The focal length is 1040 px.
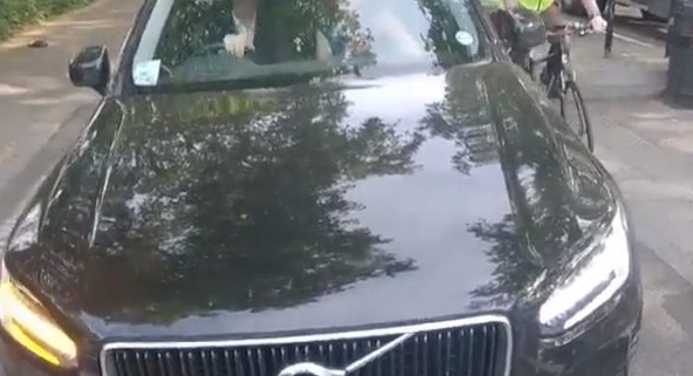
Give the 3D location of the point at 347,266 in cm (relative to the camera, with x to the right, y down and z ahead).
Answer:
(0, 21, 285)

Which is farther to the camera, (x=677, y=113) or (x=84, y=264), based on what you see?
(x=677, y=113)

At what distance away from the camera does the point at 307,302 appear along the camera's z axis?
2735 mm

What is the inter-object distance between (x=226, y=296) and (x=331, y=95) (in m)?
1.47

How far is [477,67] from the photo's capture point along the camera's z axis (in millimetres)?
4350

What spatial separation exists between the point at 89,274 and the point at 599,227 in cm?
150

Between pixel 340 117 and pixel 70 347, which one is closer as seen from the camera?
pixel 70 347

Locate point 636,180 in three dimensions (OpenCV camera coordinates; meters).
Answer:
(1.86, -0.04, 6.74)

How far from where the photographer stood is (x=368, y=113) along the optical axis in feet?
12.7

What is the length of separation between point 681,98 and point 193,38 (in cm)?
537

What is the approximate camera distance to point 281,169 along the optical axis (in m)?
3.41

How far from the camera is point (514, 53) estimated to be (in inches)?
216

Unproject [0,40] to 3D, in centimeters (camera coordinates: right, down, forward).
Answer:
(-462, -197, 1384)

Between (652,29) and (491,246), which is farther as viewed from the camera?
(652,29)

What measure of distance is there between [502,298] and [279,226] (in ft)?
2.30

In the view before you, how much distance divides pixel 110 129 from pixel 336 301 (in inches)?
62.3

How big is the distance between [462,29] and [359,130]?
43.6 inches

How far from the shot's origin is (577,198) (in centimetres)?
325

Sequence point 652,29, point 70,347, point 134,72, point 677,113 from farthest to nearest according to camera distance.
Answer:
point 652,29 → point 677,113 → point 134,72 → point 70,347

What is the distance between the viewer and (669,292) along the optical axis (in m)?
5.16

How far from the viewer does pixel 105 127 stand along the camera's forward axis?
4.00 m

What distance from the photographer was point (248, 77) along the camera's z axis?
4345mm

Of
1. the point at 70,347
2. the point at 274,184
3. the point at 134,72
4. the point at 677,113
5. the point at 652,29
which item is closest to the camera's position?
the point at 70,347
